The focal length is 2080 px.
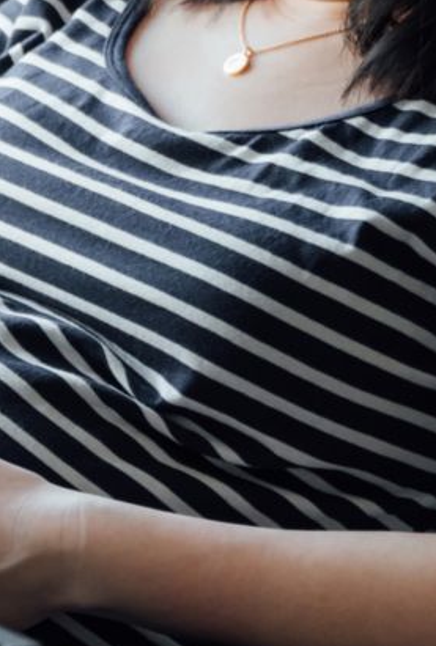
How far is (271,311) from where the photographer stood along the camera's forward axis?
1242 millimetres

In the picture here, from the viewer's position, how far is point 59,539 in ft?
3.77

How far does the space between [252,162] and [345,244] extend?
0.10 m

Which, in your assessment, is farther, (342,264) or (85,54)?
(85,54)

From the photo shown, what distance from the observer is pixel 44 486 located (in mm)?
1177

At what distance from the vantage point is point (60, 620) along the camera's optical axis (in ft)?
4.02

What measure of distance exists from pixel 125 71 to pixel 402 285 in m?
0.30

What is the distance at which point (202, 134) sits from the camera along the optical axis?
133 centimetres

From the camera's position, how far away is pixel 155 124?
1348 millimetres

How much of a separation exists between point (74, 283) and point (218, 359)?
12 cm

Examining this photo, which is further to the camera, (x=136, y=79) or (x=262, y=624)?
(x=136, y=79)

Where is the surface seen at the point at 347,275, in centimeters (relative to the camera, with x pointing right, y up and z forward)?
(8, 3, 123)

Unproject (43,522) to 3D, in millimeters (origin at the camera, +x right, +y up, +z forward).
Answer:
(-96, -109, 1151)

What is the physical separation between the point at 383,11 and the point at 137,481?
0.34 metres

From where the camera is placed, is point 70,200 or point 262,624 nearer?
point 262,624

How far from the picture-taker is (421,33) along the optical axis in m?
1.29

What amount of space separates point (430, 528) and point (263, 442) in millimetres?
121

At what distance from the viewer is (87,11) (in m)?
1.51

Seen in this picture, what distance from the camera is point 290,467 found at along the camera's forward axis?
4.16ft

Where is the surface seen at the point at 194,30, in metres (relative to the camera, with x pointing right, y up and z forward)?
(-0.02, 0.21, 1.47)

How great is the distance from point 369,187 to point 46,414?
0.24m
